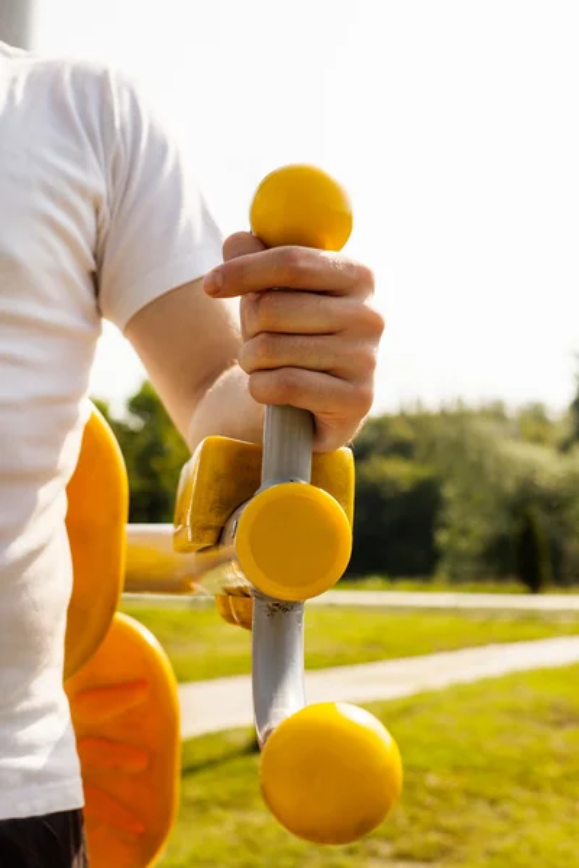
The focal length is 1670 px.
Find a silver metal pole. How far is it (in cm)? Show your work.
Pixel: (278, 612)
Endpoints: (261, 745), (290, 407)
Size in the image = sqrt((290 - 261)^2 + (745 - 407)^2) = 339 px
True size ≈ 23.2 cm
Depth = focal length * true size / size in the image = 1670 * 23.2 / 339 = 114.3 cm
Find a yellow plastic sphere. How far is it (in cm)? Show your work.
Pixel: (330, 773)
Endpoints: (269, 807), (391, 738)
Size in the image = sqrt((391 - 269)^2 + (807 - 738)^2) = 140 px
True size ≈ 8.6 cm
Depth = focal length * true size / size in the image = 1670 * 8.6 / 140 = 102.6 cm
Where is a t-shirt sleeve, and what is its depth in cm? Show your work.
Pixel: (146, 211)
Endpoints: (129, 81), (152, 298)
Size in the image = sqrt((152 - 129)^2 + (298 - 81)^2) = 218 px
True size ≈ 20.0 cm
Depth = focal length * true size / size in the image = 1670 * 20.0 / 218 = 153.2 cm
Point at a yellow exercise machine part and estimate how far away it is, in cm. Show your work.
Pixel: (94, 541)
Endpoints: (74, 671), (100, 414)
Size in the image = sqrt((100 - 74)^2 + (671 - 414)^2) = 258 px
True size ≈ 26.0 cm
Depth = focal length * true size / size in the image = 1670 * 26.0 / 258 = 168.3 cm
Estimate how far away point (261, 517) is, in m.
1.082
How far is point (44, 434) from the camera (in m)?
1.428
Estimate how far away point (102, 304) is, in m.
1.531
